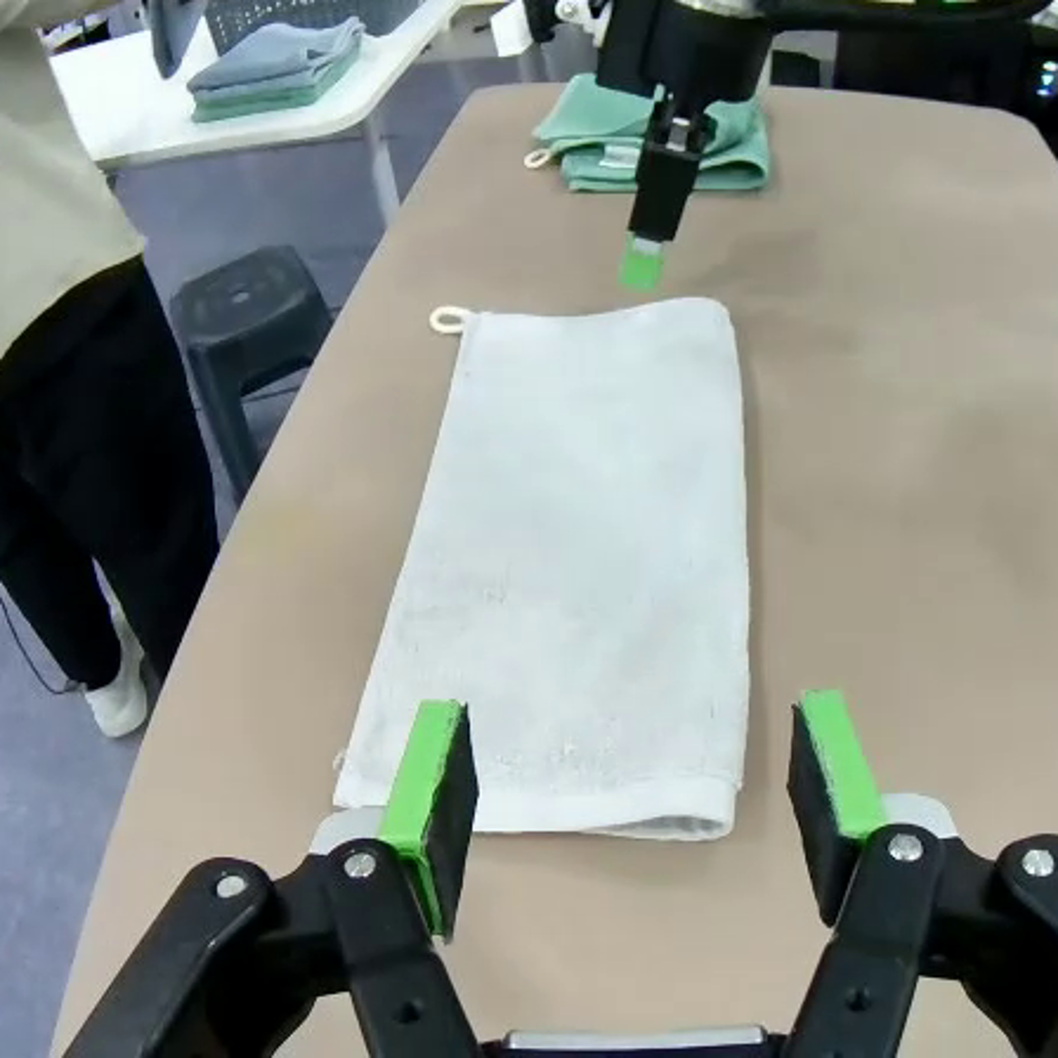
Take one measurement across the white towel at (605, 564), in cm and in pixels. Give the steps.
Actual size: about 17.7 cm
Endpoints: (408, 556), (747, 571)
Size in the image = sqrt((747 - 408)^2 + (571 - 556)^2) = 339 px
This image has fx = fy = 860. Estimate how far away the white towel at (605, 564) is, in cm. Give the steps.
Depth = focal length * actual size / size in the image = 860 * 17.7 / 339 = 44.9 cm
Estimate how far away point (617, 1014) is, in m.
0.30
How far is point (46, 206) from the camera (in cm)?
54.8
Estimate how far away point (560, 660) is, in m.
0.40
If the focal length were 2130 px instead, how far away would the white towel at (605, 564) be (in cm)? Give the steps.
Depth = focal length * actual size / size in the image = 2130 * 17.7 / 339 = 111.2 cm
